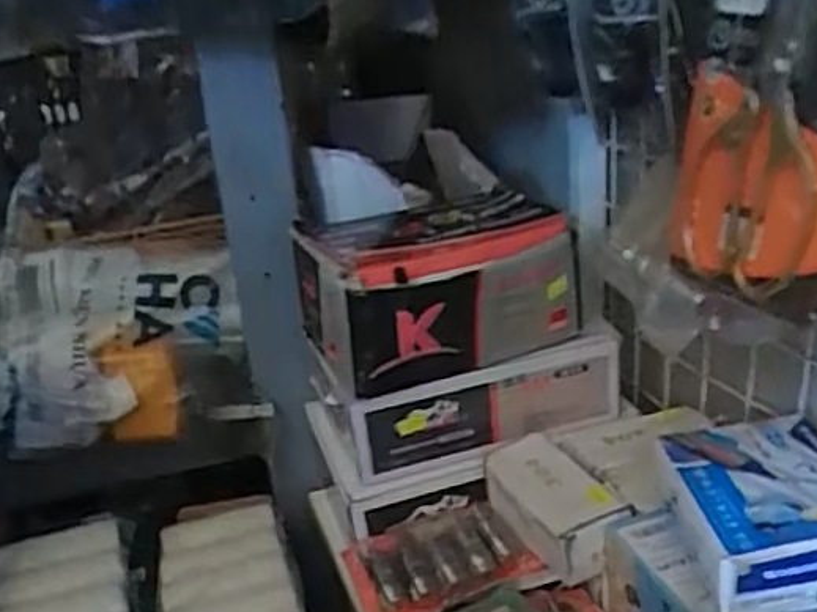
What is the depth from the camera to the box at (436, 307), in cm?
70.2
